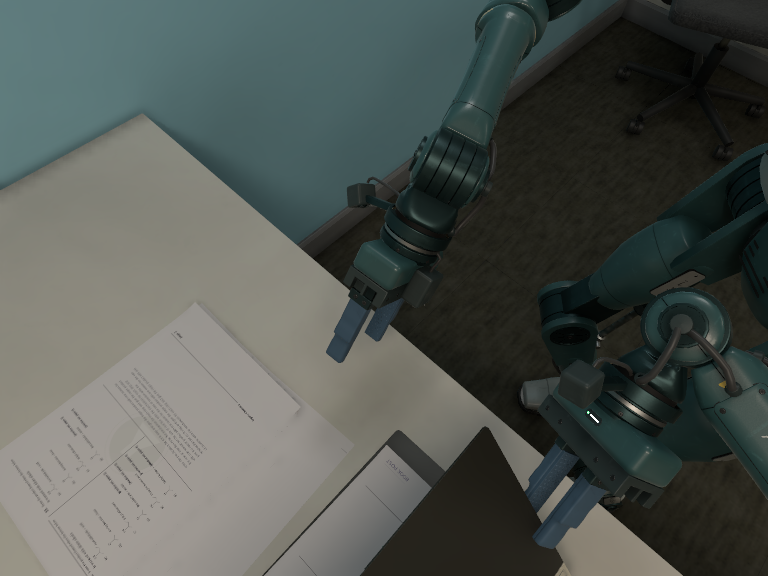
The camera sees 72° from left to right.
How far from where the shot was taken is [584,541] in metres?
0.574

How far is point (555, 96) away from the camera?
6.887 feet

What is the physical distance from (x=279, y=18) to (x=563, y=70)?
1.561 metres

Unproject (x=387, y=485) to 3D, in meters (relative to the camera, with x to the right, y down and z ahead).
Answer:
(0.004, 0.223, 0.597)

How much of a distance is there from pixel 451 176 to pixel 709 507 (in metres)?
1.287

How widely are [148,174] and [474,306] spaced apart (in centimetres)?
101.4

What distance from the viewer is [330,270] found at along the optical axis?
163.2cm

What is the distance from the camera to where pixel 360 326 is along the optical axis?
528 mm

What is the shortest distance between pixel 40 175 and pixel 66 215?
101 mm

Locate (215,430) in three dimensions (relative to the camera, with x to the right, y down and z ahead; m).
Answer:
(-0.199, 0.168, 0.623)

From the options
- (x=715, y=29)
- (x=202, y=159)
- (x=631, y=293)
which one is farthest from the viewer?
(x=715, y=29)

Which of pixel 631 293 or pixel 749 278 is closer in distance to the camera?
pixel 749 278

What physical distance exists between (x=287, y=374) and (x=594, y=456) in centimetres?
37.7

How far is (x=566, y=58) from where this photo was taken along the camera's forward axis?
2222mm

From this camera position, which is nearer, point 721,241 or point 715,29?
point 721,241

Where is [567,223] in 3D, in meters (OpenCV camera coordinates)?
(0.612, -0.215, 1.760)

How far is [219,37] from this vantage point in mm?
934

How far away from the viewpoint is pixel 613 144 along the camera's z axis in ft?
6.449

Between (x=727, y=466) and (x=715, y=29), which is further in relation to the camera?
(x=715, y=29)

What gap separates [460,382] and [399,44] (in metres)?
0.900

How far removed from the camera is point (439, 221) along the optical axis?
493 millimetres

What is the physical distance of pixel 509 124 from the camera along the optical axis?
2.005 m

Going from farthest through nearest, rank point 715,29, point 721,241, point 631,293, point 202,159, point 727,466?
point 715,29 > point 727,466 > point 202,159 > point 631,293 > point 721,241
